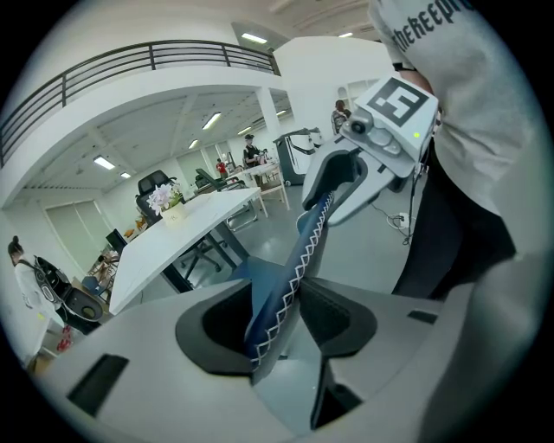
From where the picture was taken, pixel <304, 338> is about 60.1 centimeters away.
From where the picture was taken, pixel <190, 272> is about 117.5 centimeters away.
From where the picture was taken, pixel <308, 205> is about 16.7 centimeters away.
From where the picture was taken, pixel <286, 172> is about 263.1 centimeters away.
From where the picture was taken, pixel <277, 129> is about 261.6 centimeters away.
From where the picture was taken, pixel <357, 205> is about 12.3 centimeters away.
